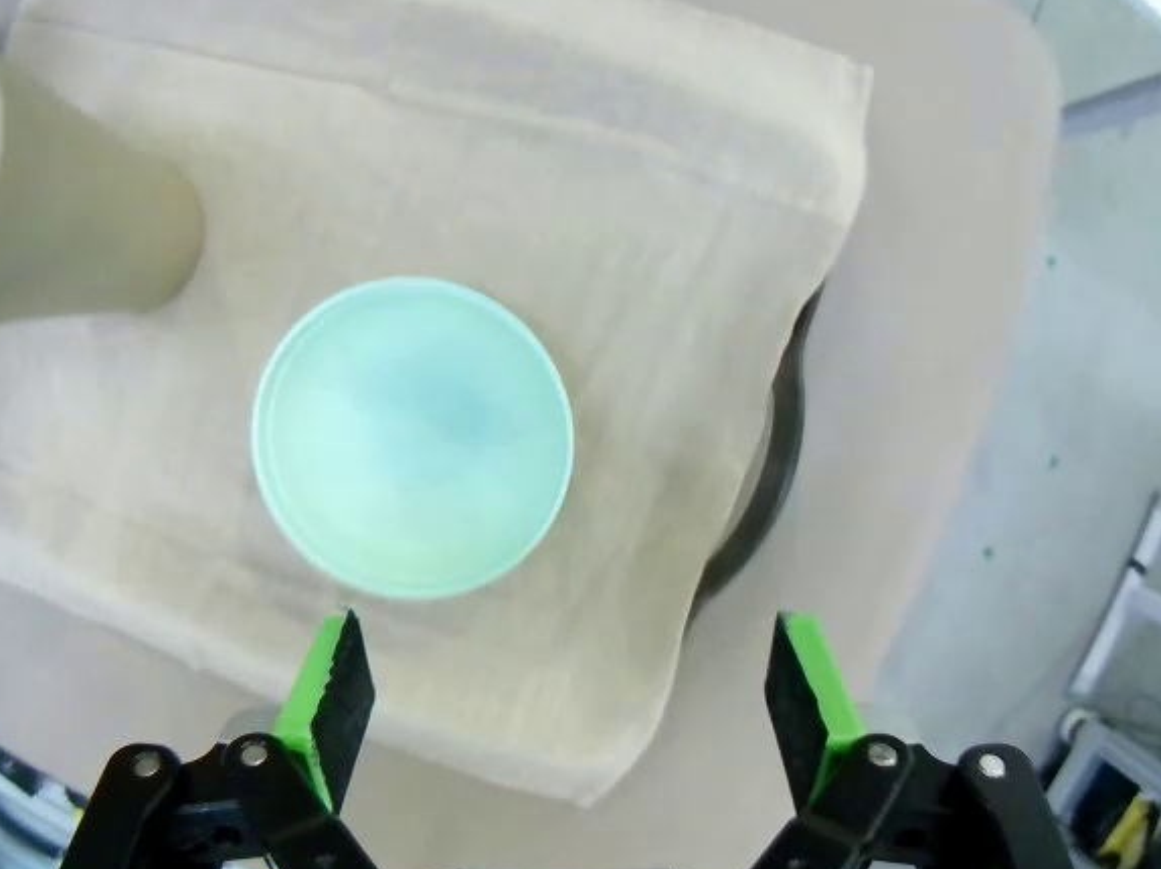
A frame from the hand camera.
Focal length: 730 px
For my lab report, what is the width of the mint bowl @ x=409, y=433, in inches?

4.5 inches.

